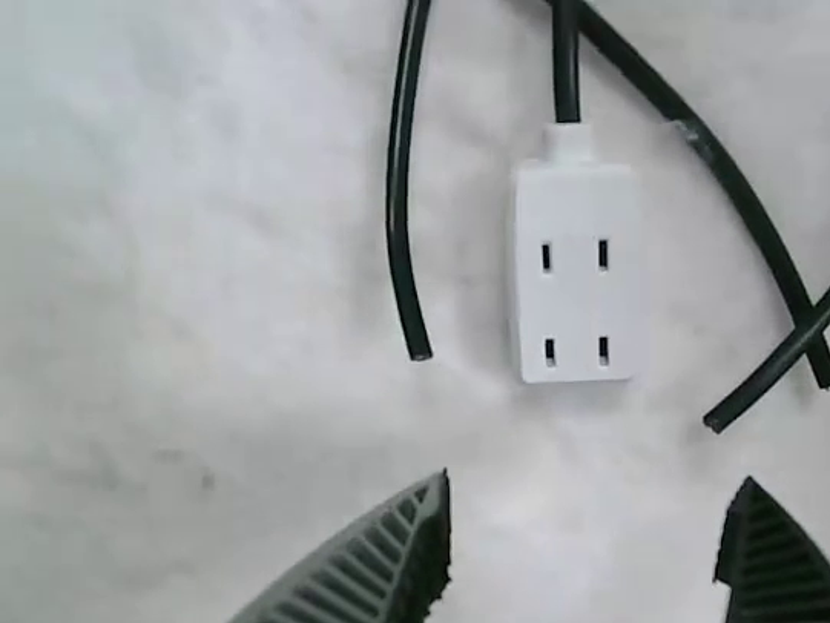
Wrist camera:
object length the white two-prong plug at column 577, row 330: 0.060 m
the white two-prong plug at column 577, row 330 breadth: 0.030 m
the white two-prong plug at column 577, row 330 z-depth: 0.168 m
